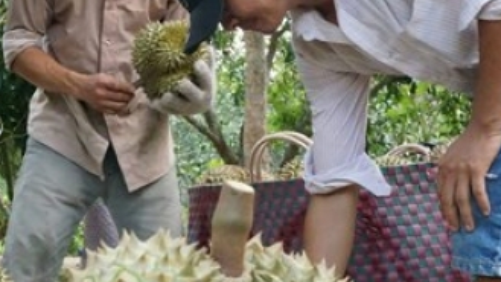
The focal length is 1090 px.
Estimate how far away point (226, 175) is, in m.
4.469
